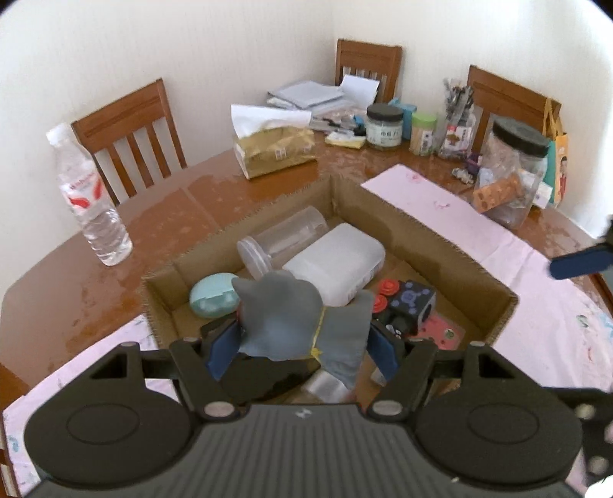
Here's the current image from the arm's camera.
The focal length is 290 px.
1. Which is farther from the spot the photo was taken from, the open cardboard box at (422, 234) or the spot at pixel (458, 97)?
the spot at pixel (458, 97)
2. I need the depth offset of the spot at pixel (132, 366) relative to the spot at pixel (267, 487), please.
37 millimetres
3. Give me the range from the camera to the spot at pixel (205, 391).
67 millimetres
4. Does the camera see the spot at pixel (297, 153) from a shorter distance than the spot at pixel (321, 32)?
yes
